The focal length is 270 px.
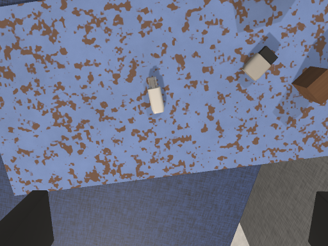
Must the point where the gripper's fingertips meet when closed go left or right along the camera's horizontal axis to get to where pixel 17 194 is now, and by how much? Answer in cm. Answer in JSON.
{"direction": "left", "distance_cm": 24.2}

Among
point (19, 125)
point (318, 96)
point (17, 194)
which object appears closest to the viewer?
point (318, 96)

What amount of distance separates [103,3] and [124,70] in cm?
9.1

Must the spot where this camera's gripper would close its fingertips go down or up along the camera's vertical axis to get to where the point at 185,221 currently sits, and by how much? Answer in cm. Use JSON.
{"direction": "down", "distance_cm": 13.4}

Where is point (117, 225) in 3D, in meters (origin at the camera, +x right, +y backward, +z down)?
(-0.079, -0.457, 0.174)

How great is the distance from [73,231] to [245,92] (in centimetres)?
36.2

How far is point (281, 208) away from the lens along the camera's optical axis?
90.9cm

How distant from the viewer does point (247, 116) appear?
1.318 ft

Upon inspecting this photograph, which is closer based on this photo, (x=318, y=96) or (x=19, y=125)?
(x=318, y=96)

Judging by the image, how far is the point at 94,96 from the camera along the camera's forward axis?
392 millimetres

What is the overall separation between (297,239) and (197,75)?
2.205 feet

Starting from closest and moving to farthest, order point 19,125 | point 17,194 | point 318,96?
point 318,96
point 19,125
point 17,194

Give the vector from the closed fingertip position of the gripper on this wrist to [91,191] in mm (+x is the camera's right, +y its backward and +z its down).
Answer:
(-124, -347, 79)

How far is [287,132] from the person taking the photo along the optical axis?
40.9cm

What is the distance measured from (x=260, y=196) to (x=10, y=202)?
0.908 meters

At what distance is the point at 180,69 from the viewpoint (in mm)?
382

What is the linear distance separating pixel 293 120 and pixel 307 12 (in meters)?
0.151

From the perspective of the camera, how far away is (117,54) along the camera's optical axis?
0.376 metres

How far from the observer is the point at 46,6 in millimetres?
358

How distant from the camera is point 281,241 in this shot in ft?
2.840

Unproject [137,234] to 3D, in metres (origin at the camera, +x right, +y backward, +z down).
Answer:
(-0.045, -0.462, 0.191)

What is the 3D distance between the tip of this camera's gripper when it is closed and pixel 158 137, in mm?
320

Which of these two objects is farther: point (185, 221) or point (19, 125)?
point (185, 221)

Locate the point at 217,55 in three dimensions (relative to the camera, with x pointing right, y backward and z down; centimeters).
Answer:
(7.5, -37.7, -9.4)

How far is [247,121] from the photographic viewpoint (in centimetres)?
40.4

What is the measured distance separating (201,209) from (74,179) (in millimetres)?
212
